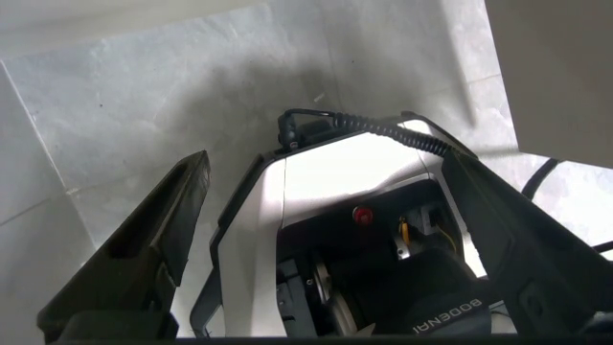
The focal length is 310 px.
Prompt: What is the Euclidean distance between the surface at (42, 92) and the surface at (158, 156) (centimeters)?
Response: 20

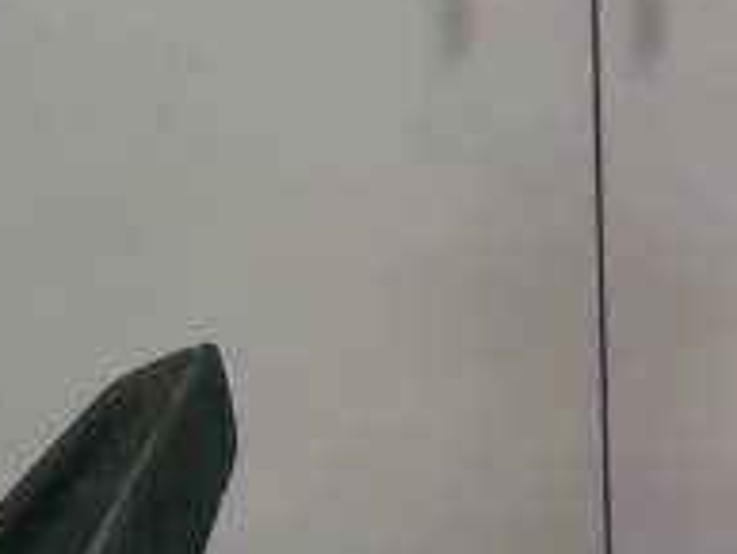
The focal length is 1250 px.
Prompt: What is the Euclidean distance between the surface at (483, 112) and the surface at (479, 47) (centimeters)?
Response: 3

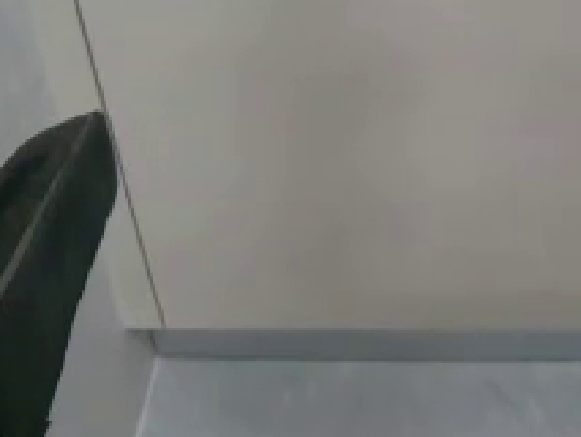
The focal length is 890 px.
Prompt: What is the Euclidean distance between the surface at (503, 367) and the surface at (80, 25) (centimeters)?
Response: 51

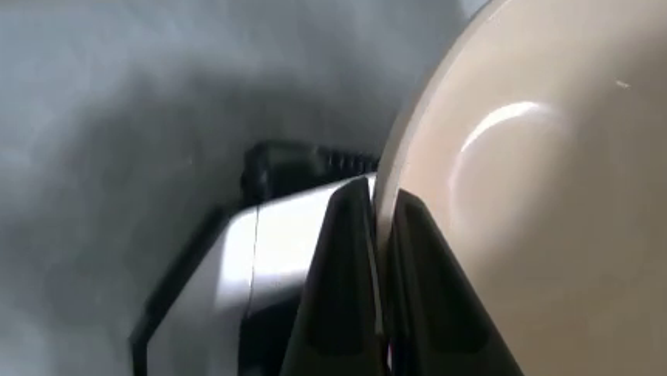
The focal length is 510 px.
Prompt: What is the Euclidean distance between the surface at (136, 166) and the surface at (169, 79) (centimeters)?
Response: 11

